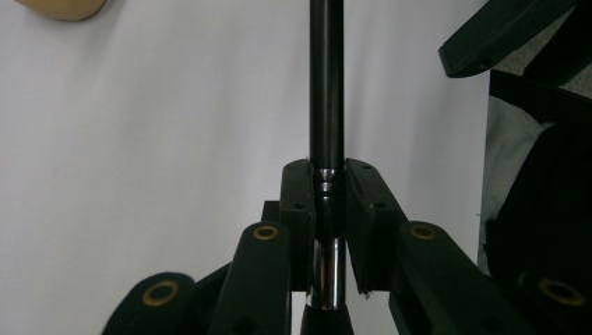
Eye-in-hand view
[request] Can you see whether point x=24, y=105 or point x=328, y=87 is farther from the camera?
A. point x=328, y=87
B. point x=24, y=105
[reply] B
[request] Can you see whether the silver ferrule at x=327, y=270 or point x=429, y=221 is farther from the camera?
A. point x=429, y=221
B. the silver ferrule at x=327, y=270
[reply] A
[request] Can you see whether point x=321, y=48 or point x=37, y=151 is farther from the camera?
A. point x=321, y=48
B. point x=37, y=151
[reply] B
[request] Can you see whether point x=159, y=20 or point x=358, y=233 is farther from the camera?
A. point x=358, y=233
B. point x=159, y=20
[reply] B
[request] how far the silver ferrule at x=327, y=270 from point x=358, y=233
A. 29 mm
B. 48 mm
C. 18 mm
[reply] C
